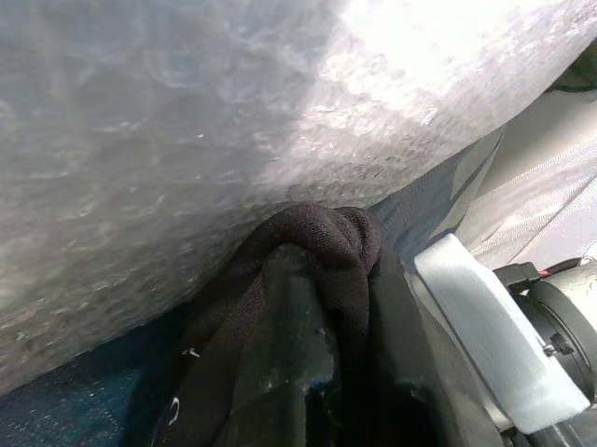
The range from the camera to pixel (313, 209) is 80 mm.
Taking depth into account, the dark cloth near (323, 238) and pixel (179, 219) are 28 mm apart.
Seen from the camera, the dark cloth near (323, 238) lies at a depth of 75 mm.
Looking through the camera, pixel (334, 265) is about 72 mm away.
Pixel (344, 96) lies at roughly 72 mm from the camera.
From where the picture was taken, pixel (130, 234) is about 67 mm away.
Going straight from pixel (234, 158) to pixel (313, 209) covers 21 mm.
From the viewpoint of this photo, pixel (234, 158) is 68 mm away.
